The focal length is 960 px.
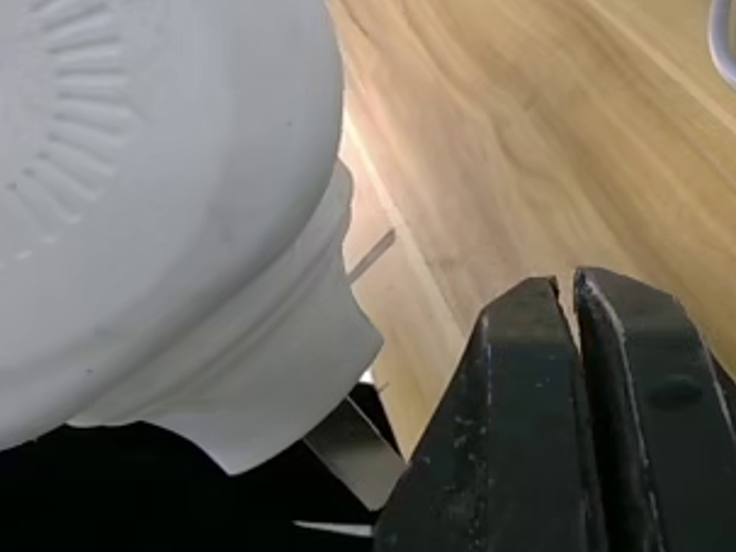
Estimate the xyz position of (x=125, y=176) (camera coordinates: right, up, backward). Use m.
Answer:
(-0.020, 0.009, -0.083)

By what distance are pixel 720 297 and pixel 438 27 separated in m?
0.257

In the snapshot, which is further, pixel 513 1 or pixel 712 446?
pixel 513 1

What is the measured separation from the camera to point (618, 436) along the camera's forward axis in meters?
0.069

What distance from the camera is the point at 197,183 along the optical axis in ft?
0.272

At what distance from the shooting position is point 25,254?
0.286 ft

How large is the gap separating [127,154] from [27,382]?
0.023 m

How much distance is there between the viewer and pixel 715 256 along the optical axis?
292mm

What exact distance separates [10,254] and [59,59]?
0.71 inches

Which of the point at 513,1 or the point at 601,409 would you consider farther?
the point at 513,1

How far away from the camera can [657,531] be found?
0.061 meters

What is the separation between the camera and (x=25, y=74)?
82 mm

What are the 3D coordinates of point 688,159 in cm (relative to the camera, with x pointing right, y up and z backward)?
(11.2, 4.0, -31.6)

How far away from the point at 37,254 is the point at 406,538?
4.3 cm

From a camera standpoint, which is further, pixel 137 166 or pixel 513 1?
pixel 513 1

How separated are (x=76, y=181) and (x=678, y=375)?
0.053 meters

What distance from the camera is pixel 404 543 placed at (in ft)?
0.210

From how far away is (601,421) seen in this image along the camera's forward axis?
0.073 meters

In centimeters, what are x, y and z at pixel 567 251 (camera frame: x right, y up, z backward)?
(7.6, 0.9, -35.0)

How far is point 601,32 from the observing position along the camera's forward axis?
0.381 meters

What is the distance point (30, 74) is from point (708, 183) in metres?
0.267
